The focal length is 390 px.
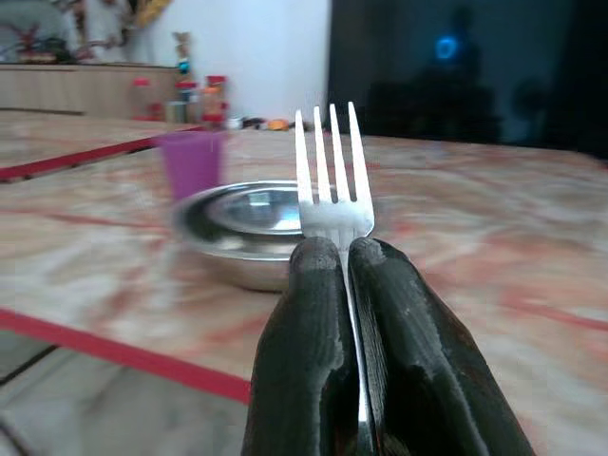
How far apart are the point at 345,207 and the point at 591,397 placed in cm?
17.7

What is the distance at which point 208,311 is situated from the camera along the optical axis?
0.842 ft

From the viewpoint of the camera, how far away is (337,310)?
6.6 centimetres

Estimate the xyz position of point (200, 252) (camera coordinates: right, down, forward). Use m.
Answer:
(-0.069, 0.020, 0.259)

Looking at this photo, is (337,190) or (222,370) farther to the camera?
(222,370)

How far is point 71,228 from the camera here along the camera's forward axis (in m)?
0.391

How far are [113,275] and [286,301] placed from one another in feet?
0.896

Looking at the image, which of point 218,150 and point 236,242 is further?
point 218,150

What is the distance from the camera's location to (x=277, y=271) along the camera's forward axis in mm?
261

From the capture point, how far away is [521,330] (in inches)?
9.56

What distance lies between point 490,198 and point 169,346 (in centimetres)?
44.6

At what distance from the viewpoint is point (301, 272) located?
0.256 feet

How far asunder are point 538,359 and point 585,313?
77 mm

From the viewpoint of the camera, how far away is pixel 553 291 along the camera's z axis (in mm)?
290

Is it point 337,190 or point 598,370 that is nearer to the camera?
point 337,190

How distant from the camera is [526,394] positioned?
193 mm

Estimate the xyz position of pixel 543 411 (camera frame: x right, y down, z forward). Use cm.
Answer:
(11.7, 9.2, 18.3)
